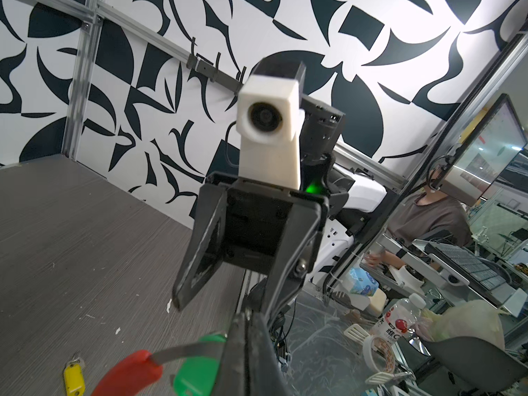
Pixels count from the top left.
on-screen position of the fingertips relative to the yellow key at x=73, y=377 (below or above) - Above
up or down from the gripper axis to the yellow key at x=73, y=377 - Down
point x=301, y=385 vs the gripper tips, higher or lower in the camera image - Lower
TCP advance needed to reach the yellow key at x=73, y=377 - 0.14 metres
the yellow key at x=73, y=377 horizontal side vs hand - Left
